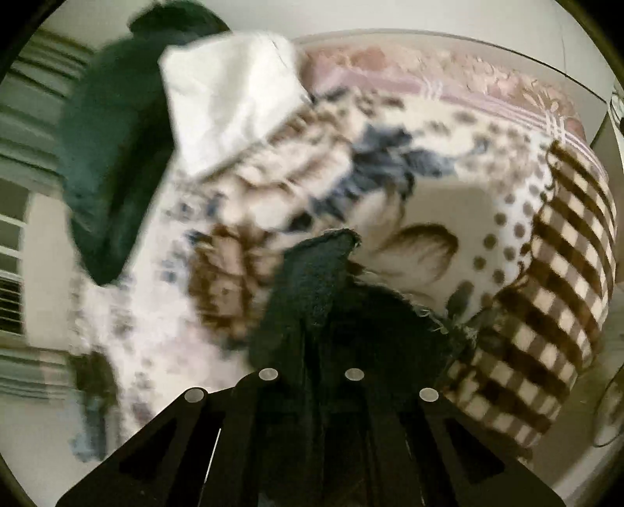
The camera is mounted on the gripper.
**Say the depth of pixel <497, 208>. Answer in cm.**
12.9

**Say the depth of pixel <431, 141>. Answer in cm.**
16.4

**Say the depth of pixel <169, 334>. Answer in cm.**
28.4

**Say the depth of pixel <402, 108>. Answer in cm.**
18.3

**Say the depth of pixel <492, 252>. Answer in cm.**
12.7

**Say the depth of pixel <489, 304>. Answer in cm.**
12.3

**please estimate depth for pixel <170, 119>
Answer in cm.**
32.2

